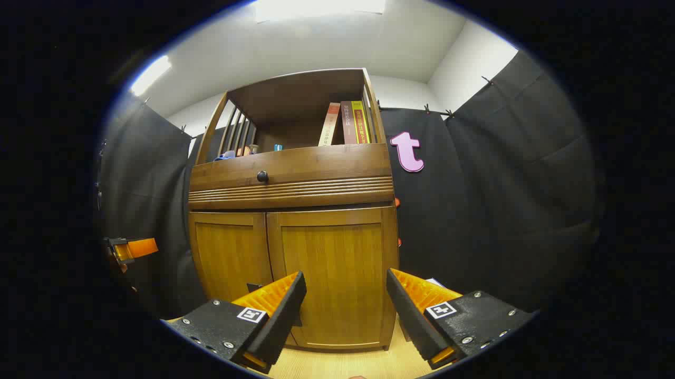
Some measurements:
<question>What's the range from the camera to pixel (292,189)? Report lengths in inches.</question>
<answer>14.1 inches</answer>
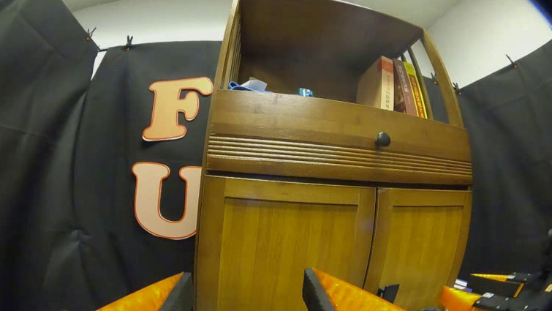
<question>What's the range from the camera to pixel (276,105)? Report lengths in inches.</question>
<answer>14.1 inches</answer>
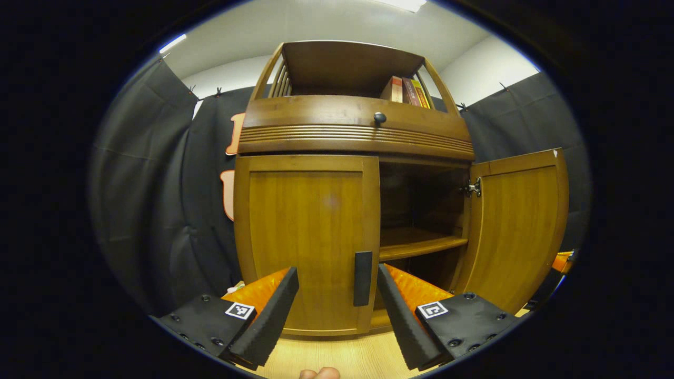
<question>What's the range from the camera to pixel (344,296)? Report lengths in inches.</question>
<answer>10.9 inches</answer>
